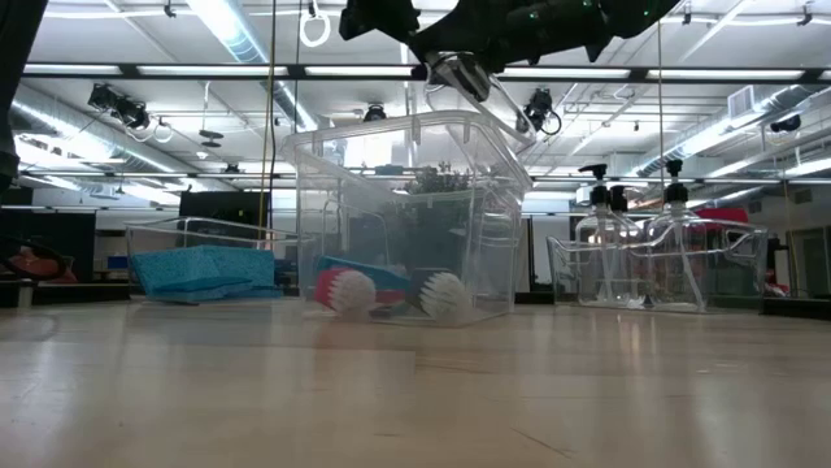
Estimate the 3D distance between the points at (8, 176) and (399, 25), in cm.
42.6
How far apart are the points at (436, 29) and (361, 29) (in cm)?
15.8
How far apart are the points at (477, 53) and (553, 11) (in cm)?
9.1
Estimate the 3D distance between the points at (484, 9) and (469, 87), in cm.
10.9
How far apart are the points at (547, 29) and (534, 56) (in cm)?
3.3
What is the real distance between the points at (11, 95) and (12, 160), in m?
0.063
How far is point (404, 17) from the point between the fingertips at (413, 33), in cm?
2.3
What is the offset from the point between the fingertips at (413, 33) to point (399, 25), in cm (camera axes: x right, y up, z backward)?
-1.6, 1.4, -1.0
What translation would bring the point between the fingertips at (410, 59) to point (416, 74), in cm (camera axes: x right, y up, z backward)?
0.6, -0.8, -2.5
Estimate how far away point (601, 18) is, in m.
0.455
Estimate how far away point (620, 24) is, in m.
0.469
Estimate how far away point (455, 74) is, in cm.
50.9
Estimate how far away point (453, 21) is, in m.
0.441
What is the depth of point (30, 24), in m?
0.414
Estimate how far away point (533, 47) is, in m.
0.465
